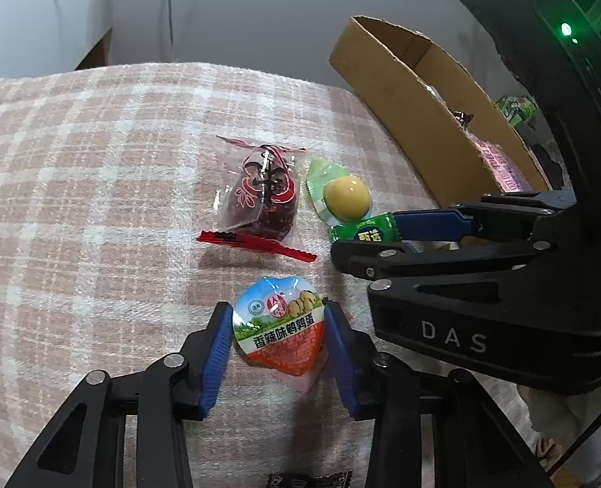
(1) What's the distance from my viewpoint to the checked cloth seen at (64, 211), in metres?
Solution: 0.108 m
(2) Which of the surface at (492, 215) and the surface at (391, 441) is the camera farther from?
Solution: the surface at (492, 215)
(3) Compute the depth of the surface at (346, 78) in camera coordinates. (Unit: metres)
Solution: 0.225 m
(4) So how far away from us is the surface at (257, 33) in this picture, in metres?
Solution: 0.457 m
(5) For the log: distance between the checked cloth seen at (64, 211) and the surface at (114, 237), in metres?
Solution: 0.040 m
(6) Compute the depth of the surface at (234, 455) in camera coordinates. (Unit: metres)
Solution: 0.096 m
